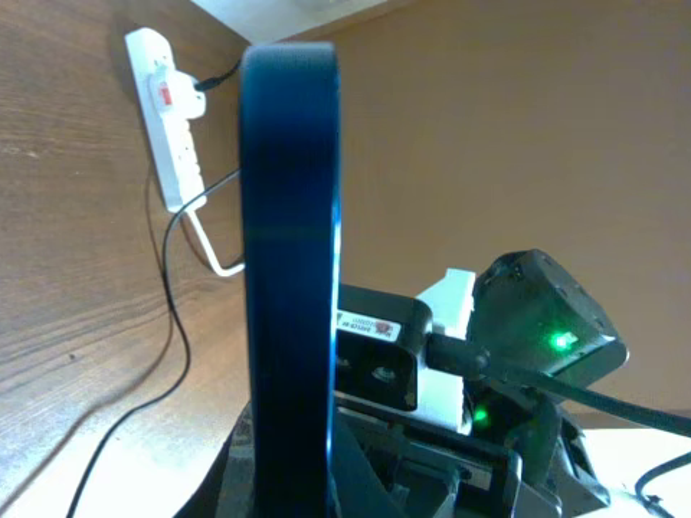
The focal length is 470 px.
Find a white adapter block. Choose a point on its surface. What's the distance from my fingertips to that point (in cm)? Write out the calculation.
Where the fingertips would meet: at (291, 425), depth ≈ 9.5 cm
White adapter block: at (148, 48), depth ≈ 51.7 cm
Ahead = object depth - fingertip depth = 51.7 - 9.5 = 42.2 cm
Right of the fingertips ≈ -16.3 cm
Down from the fingertips ≈ -26.9 cm
Straight-line distance = √(ahead² + right² + down²) = √(42.2² + (-16.3)² + (-26.9)²) = 52.6 cm
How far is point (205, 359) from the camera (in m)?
0.560
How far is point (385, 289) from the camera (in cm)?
93.9
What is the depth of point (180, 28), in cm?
64.9
